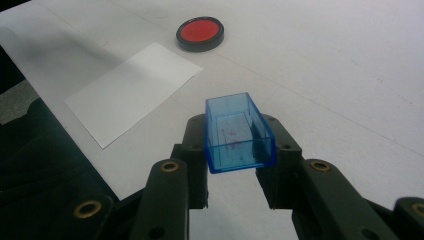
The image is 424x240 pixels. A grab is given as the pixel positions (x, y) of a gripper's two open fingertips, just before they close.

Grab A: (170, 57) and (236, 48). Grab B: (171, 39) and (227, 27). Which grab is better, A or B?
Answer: B

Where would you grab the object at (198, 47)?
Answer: [[170, 41], [231, 31]]

